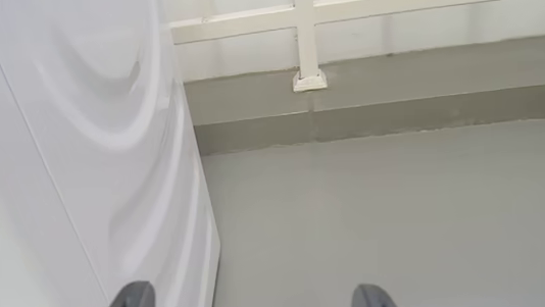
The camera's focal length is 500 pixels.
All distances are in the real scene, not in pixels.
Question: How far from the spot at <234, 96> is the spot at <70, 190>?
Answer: Somewhere around 80.5 cm.

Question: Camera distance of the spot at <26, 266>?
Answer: Estimated at 24.5 cm.

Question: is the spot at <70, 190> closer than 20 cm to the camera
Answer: No

